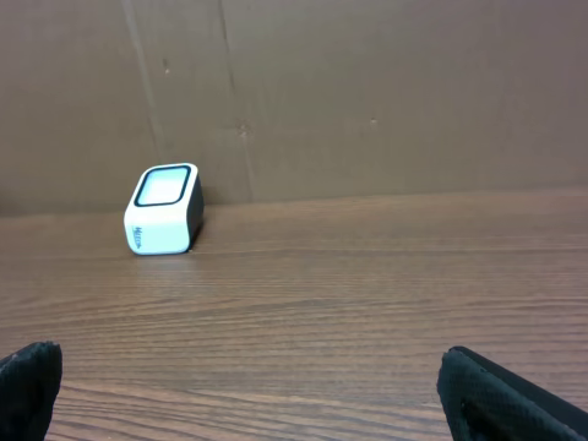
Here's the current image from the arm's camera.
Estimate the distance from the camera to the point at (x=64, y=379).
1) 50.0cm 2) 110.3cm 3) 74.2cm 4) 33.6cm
4
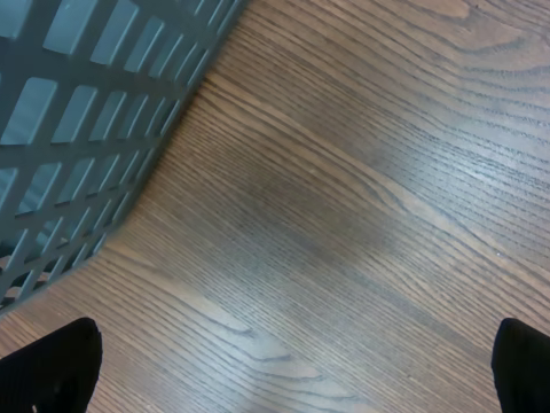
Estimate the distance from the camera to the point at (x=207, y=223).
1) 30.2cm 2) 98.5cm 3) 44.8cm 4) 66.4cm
1
